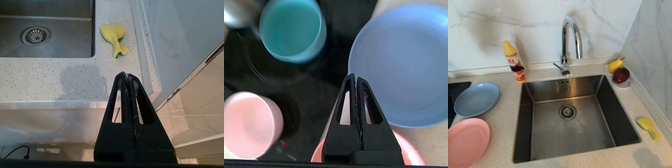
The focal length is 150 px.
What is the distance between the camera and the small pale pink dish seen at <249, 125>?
about 317 mm

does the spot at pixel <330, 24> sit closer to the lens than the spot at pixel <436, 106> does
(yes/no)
no

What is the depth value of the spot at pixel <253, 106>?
about 313 mm

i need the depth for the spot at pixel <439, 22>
about 244 mm

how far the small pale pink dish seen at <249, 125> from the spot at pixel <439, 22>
about 404 mm

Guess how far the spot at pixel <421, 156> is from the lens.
about 247 mm

